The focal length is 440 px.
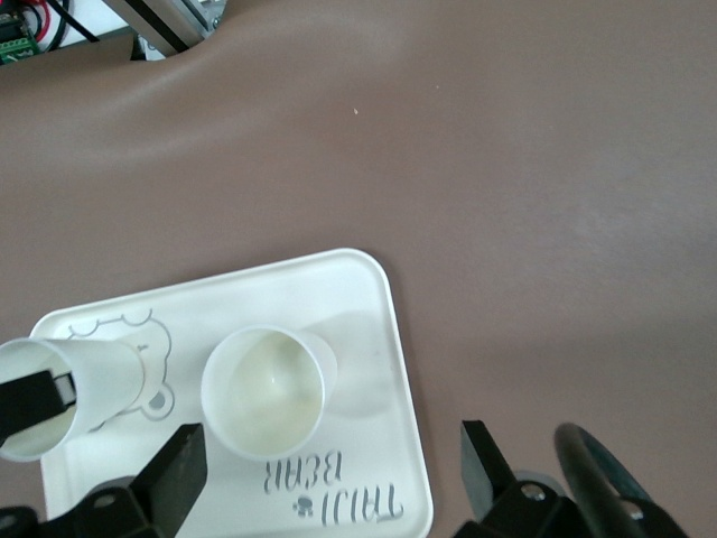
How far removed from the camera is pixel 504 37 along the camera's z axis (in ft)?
1.049

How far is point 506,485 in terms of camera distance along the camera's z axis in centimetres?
11.1

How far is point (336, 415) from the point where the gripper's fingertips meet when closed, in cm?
16.2

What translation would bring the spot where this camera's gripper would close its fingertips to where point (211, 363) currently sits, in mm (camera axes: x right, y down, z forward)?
(-77, -5, 90)

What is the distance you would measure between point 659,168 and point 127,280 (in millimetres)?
412

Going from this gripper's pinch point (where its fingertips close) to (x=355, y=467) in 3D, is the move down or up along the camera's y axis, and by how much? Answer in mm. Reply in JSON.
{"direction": "down", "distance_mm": 83}

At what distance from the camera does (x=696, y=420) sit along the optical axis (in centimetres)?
28.4

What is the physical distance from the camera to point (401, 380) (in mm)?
311

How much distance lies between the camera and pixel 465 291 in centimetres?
31.3

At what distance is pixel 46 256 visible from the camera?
0.369 meters

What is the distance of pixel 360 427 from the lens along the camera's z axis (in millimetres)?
315

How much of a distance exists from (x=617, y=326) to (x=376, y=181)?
0.198m

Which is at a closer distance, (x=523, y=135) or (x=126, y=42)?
(x=523, y=135)

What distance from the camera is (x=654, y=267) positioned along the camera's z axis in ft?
0.964

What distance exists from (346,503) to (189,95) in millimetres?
342

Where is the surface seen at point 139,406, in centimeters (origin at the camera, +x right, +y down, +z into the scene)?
(-17.9, 11.0, 34.8)

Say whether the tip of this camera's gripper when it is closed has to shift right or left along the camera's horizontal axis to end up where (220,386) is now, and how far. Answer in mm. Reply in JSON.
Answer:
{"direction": "left", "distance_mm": 76}

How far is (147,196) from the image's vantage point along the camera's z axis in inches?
14.07

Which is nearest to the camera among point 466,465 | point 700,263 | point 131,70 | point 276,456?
point 466,465

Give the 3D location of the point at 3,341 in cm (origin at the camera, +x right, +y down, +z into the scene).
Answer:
(-31.0, 6.1, 37.2)

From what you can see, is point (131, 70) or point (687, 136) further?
point (131, 70)

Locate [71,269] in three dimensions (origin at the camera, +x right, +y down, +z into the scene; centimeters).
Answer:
(-24.7, -0.1, 36.5)

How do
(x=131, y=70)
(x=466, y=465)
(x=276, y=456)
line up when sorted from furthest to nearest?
(x=131, y=70) → (x=276, y=456) → (x=466, y=465)

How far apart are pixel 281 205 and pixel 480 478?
0.854 feet

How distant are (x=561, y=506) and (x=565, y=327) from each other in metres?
0.222

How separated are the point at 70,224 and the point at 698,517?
0.516 metres

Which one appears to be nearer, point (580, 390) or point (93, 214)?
point (580, 390)
